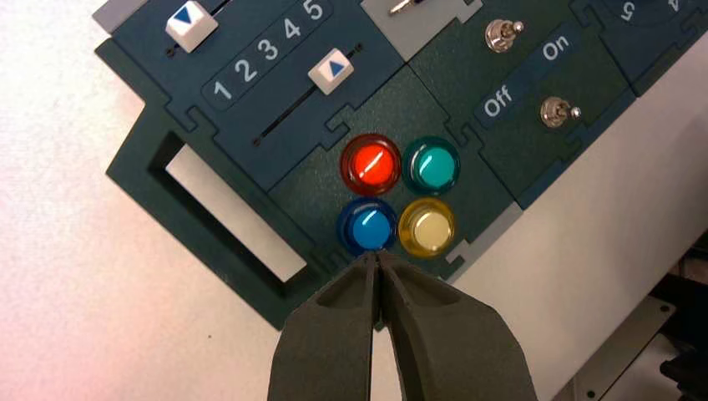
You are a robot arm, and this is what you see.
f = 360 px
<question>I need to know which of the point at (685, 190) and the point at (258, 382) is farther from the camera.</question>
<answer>the point at (685, 190)</answer>
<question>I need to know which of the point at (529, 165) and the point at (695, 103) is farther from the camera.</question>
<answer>the point at (695, 103)</answer>
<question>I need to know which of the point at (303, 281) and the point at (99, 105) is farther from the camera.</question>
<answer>the point at (99, 105)</answer>
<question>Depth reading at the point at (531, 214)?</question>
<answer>about 30.9 cm</answer>
